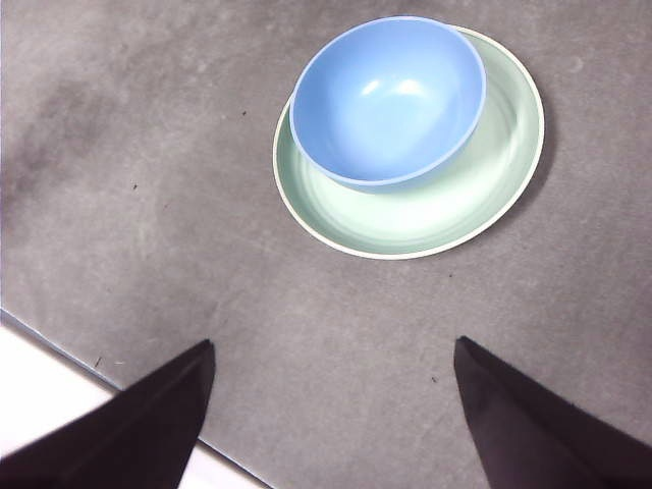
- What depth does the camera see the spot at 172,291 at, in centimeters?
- approximately 38.0 cm
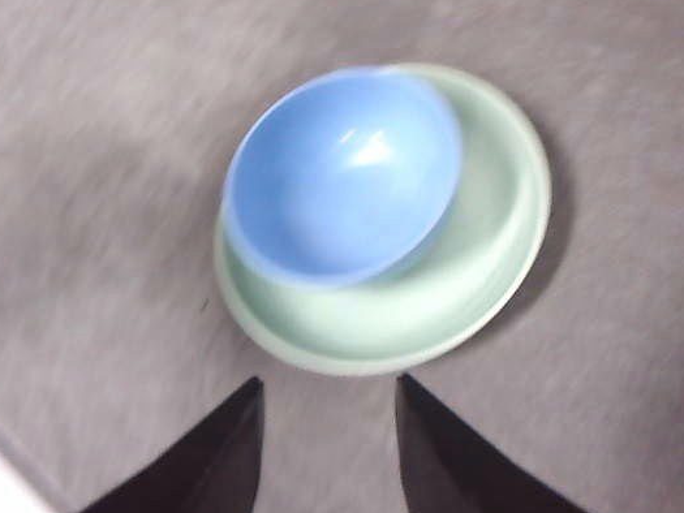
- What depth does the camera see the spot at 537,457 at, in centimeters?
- approximately 28.4 cm
